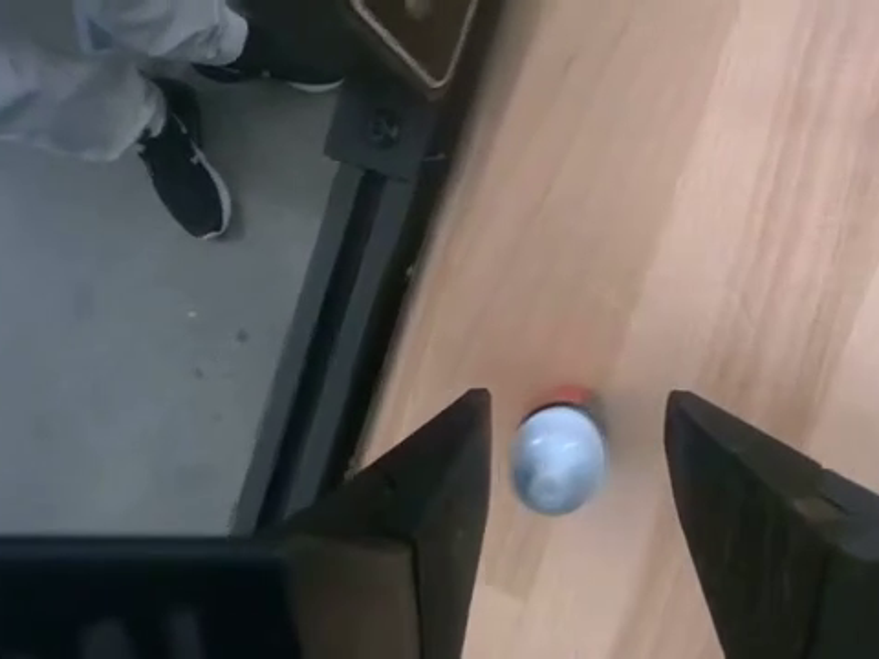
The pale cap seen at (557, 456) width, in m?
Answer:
About 0.017 m.
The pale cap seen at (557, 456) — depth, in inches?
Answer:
I'd estimate 4.1 in.
